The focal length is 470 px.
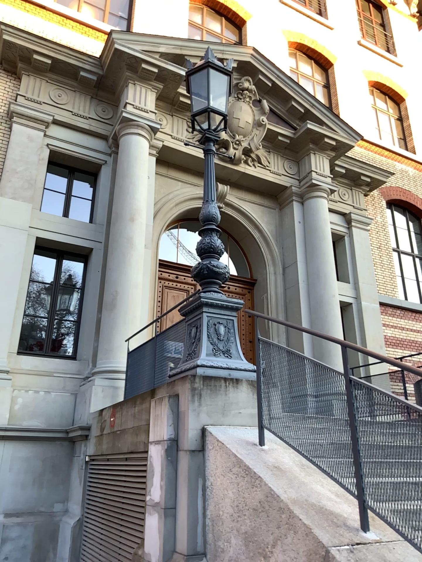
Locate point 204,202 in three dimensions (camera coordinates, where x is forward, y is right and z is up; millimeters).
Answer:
(4711, -58, 740)

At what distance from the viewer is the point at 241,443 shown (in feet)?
10.7

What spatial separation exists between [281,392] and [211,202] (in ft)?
7.20

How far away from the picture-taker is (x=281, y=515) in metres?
2.55

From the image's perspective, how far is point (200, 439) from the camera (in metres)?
3.48

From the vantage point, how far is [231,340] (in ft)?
13.6

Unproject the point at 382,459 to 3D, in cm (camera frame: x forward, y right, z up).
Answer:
(231, 85, -91)

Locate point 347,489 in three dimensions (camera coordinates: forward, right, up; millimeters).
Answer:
(2547, 749, -1173)

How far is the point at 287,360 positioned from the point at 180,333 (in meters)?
1.42

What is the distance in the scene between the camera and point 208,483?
3.32 meters

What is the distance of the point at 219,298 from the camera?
14.1ft

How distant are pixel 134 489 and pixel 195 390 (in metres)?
1.19

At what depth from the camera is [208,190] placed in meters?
4.71

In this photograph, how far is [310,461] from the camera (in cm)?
292

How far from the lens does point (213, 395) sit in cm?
370

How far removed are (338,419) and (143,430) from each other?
193 centimetres

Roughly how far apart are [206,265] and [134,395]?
1.51m
